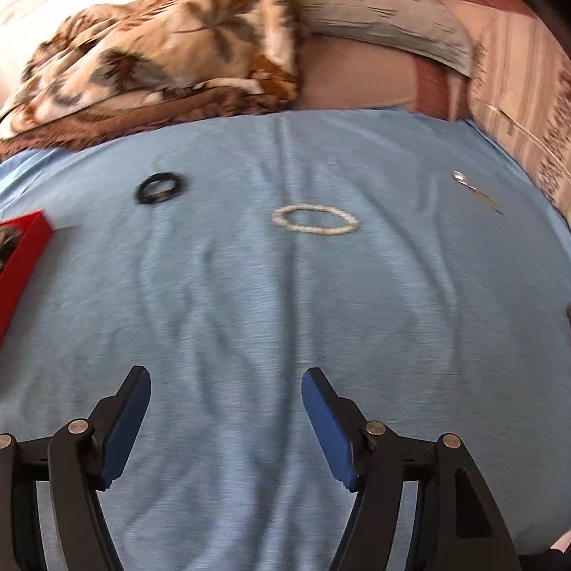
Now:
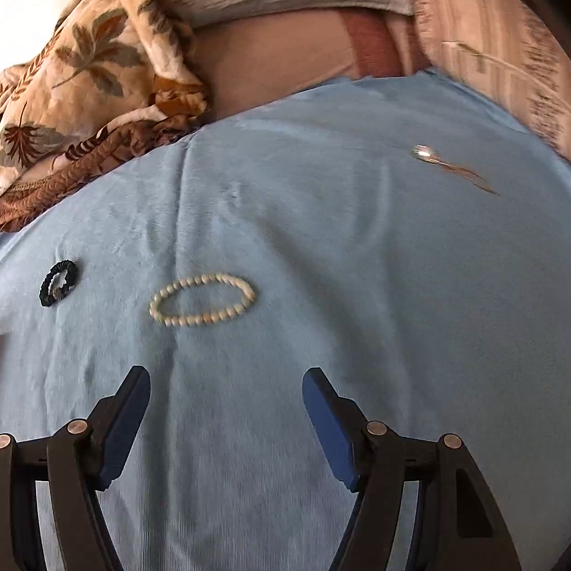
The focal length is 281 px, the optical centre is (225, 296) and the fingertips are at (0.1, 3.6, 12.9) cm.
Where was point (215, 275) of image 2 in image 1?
[325, 207]
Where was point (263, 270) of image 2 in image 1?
[362, 212]
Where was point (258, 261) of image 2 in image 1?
[358, 206]
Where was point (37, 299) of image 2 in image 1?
[126, 200]
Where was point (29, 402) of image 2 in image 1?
[115, 282]
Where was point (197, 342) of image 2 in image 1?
[316, 243]
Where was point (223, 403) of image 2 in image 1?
[341, 285]
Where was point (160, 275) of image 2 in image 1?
[279, 198]
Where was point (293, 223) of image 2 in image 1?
[378, 191]
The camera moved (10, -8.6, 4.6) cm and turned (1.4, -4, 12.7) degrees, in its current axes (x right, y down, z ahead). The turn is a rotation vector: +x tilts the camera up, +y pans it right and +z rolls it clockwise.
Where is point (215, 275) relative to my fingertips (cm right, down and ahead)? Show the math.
Same point in image 1: (325, 207)
Lens distortion: too large to triangulate
Depth ~ 19.7 cm
Right of the camera = (x - centre x) * depth / focal length = (215 - 225) * 19.7 / 281 = -0.7 cm
Down from the camera = (y - centre y) * depth / focal length = (275 - 296) * 19.7 / 281 = -1.5 cm
From the fingertips = (right, down, depth) - fingertips = (-0.7, -1.5, 19.7) - (0.1, 3.6, 12.9) = (-0.8, -5.1, 6.8) cm
Would the fingertips close on that exact spot? no
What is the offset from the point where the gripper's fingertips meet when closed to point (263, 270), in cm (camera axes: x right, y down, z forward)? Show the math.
Same point in image 1: (362, 212)
Lens distortion: too large to triangulate
Depth ~ 18.3 cm
Right of the camera = (x - centre x) * depth / focal length = (263 - 225) * 18.3 / 281 = 2.5 cm
Down from the camera = (y - centre y) * depth / focal length = (270 - 296) * 18.3 / 281 = -1.7 cm
From the fingertips = (right, down, depth) - fingertips = (2.5, -1.7, 18.3) - (0.1, 3.6, 12.9) = (2.4, -5.3, 5.4) cm
Would the fingertips close on that exact spot? no
